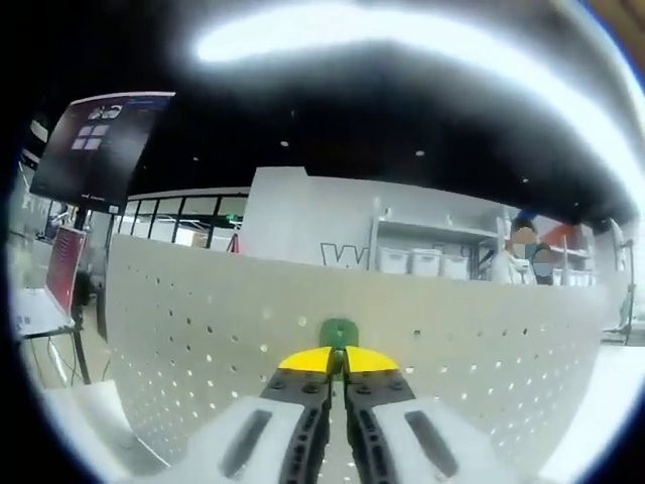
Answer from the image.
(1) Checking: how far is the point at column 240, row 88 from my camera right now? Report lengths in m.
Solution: around 1.61 meters
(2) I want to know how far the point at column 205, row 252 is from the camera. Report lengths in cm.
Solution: around 15 centimeters
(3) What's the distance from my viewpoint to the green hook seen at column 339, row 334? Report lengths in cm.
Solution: around 13 centimeters
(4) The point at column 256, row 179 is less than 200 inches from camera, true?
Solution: yes
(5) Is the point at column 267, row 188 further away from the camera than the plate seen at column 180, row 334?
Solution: yes
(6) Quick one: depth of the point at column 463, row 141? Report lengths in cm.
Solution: around 191 centimeters
